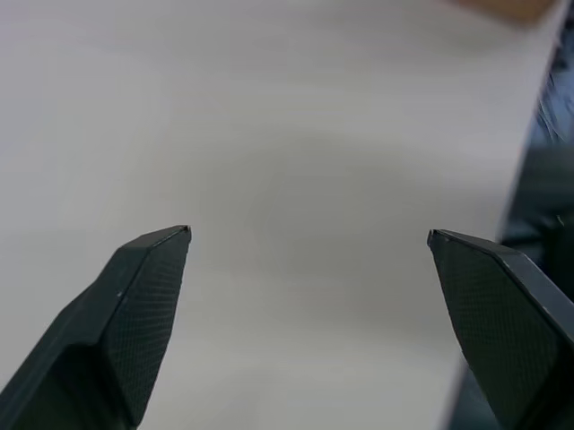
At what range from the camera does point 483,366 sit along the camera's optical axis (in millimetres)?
74

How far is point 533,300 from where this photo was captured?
2.44 inches

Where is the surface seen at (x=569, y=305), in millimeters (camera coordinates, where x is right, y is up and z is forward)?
(50, -16, 61)

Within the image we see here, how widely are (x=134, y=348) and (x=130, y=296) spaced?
10mm

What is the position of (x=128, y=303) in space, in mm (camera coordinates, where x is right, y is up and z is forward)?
(-28, -16, 63)

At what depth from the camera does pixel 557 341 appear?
0.057 metres

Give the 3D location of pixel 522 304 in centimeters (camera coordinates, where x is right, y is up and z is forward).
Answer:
(4.3, -1.6, 6.4)

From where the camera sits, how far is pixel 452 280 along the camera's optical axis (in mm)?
89

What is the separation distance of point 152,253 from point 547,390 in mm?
77

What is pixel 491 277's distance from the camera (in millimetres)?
72

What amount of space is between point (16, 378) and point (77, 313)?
12 millimetres

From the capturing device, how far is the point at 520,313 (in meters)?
0.064

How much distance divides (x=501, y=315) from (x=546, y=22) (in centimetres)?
32.0

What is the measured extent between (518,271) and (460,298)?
0.019 m

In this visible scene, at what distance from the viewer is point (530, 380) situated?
0.203 feet

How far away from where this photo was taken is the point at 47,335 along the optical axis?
0.058 meters

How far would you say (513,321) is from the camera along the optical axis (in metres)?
0.066
